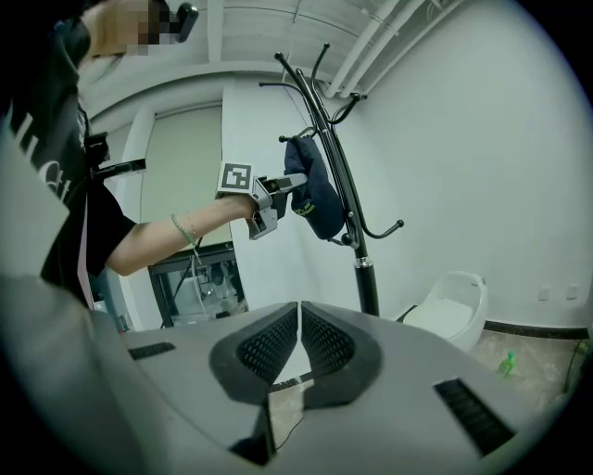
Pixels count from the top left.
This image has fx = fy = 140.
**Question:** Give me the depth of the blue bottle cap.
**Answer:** Blue bottle cap not found

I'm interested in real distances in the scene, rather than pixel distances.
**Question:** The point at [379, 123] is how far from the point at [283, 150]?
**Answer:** 1.167 m

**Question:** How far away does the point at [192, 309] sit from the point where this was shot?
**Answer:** 1.012 m

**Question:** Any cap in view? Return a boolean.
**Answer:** True

